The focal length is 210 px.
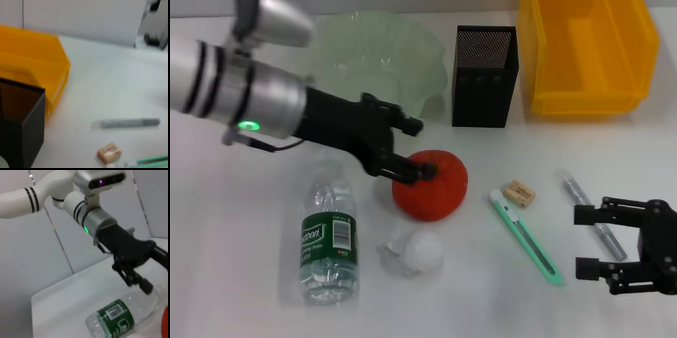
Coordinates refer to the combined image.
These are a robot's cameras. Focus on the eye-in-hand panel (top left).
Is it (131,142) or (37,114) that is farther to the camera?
(131,142)

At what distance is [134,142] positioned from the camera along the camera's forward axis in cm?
37.5

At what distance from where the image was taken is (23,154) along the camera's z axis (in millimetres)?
259

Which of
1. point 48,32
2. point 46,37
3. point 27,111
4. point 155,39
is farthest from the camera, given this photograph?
point 155,39

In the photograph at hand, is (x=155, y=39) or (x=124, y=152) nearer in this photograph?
(x=124, y=152)

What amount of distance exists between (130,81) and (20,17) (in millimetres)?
435

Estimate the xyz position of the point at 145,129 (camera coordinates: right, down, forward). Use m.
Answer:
(0.113, 0.084, 0.405)

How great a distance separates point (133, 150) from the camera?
14.21 inches

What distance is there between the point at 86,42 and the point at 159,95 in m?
0.31

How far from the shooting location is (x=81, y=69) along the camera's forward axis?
1.821ft

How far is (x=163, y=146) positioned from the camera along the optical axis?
14.86 inches

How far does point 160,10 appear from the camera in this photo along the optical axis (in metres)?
2.28

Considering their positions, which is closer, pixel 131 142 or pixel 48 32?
pixel 131 142

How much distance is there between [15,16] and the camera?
0.68 meters

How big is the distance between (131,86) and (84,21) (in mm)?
315

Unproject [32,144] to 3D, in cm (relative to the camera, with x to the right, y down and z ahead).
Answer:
(-7.0, 8.1, 28.4)

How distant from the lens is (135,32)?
73.1cm

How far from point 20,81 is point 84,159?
6.16 inches

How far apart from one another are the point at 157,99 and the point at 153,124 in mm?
92

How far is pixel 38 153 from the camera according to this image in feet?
1.07

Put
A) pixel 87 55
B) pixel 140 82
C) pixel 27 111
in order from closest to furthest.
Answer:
pixel 27 111, pixel 140 82, pixel 87 55

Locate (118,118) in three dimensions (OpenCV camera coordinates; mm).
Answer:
(66, 67, 417)

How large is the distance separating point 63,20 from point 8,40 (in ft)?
1.08
